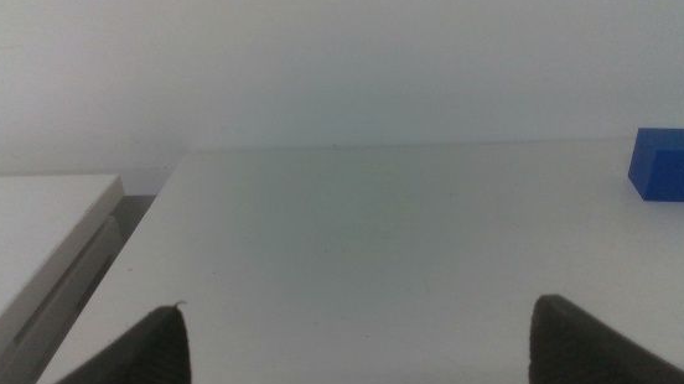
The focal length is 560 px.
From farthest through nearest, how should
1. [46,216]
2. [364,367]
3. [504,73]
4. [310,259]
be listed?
1. [504,73]
2. [46,216]
3. [310,259]
4. [364,367]

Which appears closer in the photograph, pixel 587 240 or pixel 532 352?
pixel 532 352

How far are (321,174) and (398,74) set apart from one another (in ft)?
0.44

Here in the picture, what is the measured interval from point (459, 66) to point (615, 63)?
0.522 ft

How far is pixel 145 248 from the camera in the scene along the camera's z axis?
47.6 centimetres

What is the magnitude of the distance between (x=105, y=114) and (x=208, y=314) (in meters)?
0.35

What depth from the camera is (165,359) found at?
0.342ft

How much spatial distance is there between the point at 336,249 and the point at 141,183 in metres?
0.33

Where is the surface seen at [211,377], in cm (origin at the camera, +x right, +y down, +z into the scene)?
(-8.0, 11.3, 34.3)

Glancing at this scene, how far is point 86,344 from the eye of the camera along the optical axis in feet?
1.23

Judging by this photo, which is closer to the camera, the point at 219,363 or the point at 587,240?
the point at 219,363

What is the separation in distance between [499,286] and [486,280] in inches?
0.43

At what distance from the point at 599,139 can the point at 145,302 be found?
0.49 meters

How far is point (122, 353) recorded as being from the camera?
0.310 feet

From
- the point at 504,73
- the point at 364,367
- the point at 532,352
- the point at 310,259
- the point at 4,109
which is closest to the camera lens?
the point at 532,352

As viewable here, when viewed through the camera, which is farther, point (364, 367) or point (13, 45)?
point (13, 45)

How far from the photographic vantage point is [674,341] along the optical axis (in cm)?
34.6

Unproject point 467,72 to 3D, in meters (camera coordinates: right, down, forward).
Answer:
(0.133, -0.126, 0.595)

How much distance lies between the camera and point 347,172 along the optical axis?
0.58 m

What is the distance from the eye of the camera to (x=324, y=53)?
0.59 meters

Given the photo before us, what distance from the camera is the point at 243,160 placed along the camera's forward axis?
0.62 meters

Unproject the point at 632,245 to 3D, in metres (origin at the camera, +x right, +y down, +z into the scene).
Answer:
(0.228, 0.042, 0.440)

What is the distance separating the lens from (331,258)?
1.468 feet
